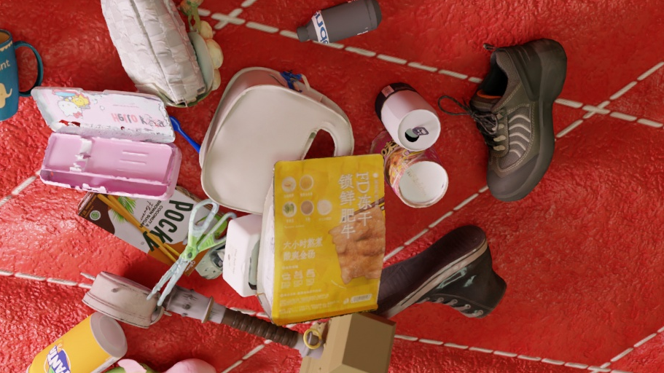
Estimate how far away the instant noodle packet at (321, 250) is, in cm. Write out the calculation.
Edges: (318, 158), (318, 320)
Real size ≈ 22.1 cm
Apparent size = 320 - 158 = 162 px
Focal length ≈ 670 px
Depth = focal length × real size / apparent size = 670 × 22.1 / 162 = 91.4 cm
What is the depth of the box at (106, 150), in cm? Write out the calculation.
Edges: (44, 154), (181, 154)
Real size ≈ 17.6 cm
Apparent size = 181 - 44 = 137 px
Depth = focal length × real size / apparent size = 670 × 17.6 / 137 = 86.1 cm
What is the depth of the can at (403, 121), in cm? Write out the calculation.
Edges: (380, 91), (433, 144)
Real size ≈ 10.0 cm
Apparent size = √((433 - 380)² + (144 - 91)²) = 75 px
Depth = focal length × real size / apparent size = 670 × 10.0 / 75 = 89.3 cm
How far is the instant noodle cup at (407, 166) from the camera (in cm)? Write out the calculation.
Edges: (383, 130), (428, 206)
Real size ≈ 12.4 cm
Apparent size = √((428 - 383)² + (206 - 130)²) = 88 px
Depth = focal length × real size / apparent size = 670 × 12.4 / 88 = 94.4 cm
